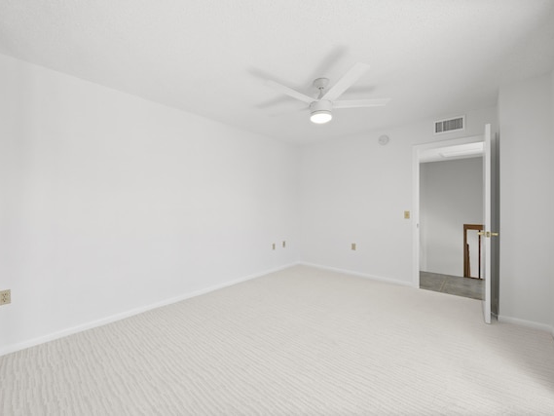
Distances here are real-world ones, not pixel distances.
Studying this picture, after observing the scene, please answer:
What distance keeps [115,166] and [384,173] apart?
382cm

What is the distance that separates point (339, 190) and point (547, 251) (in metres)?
2.79

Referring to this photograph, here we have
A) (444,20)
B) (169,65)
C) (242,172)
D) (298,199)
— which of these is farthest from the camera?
(298,199)

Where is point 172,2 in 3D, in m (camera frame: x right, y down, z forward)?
(-0.64, -1.26, 1.58)

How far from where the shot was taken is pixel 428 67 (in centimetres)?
238

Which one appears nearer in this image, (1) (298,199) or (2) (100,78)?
(2) (100,78)

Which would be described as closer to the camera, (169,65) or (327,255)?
(169,65)

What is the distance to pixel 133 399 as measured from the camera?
1605 millimetres

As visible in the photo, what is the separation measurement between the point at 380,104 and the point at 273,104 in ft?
4.10

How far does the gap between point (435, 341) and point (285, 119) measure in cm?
312

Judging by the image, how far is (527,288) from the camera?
2694mm

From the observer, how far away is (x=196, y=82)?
2.62 metres

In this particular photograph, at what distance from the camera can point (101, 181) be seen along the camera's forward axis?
264 cm

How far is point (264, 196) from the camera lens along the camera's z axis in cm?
468

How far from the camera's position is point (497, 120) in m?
3.24

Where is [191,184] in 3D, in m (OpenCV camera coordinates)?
(-1.17, -0.32, 3.49)

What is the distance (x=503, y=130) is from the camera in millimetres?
2794

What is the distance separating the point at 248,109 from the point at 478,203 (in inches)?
230

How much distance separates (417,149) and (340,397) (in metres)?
3.54

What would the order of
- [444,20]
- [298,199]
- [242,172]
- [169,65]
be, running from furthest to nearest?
[298,199] → [242,172] → [169,65] → [444,20]

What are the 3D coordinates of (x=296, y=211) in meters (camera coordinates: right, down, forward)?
(0.39, 0.08, 5.41)

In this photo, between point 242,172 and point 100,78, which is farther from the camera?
point 242,172

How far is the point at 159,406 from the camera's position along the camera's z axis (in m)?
1.56
